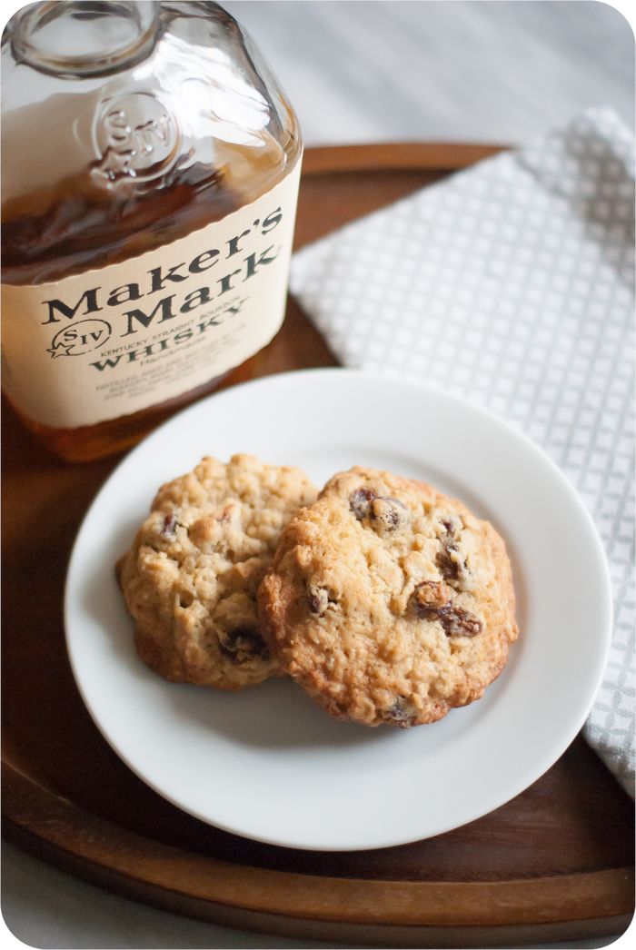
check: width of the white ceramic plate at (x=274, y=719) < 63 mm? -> no
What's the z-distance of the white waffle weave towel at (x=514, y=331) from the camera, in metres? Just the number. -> 0.516
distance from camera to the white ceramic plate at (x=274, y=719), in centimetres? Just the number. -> 43.2
